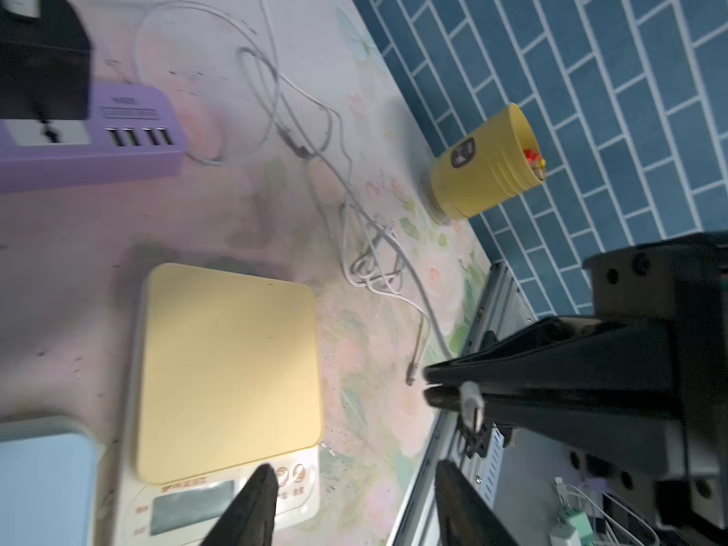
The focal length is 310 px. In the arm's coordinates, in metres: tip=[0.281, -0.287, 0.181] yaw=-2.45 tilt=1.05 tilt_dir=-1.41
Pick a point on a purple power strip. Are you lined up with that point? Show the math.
Purple power strip: pixel (139, 143)
Going straight down, the gripper lands at: (211, 443)
Offset right in the picture ≈ -0.076 m
Offset up in the picture ≈ 0.177 m
Picture right, in the arm's axes = (cos(yaw), sin(yaw)) = (cos(-2.45), sin(-2.45)) = (-0.770, -0.638)
Picture up, in the arm's axes = (-sin(yaw), cos(yaw)) = (0.638, -0.770)
Move = offset right × picture right + offset up × picture up = -0.076 × (-0.770, -0.638) + 0.177 × (0.638, -0.770) = (0.171, -0.088) m
Target = tip + move = (0.281, -0.287) + (0.171, -0.088) = (0.452, -0.375) m
Length of the move = √(0.171² + (-0.088)²) = 0.192 m
Lined up (within 0.02 m)? 0.192 ≥ 0.02, so no
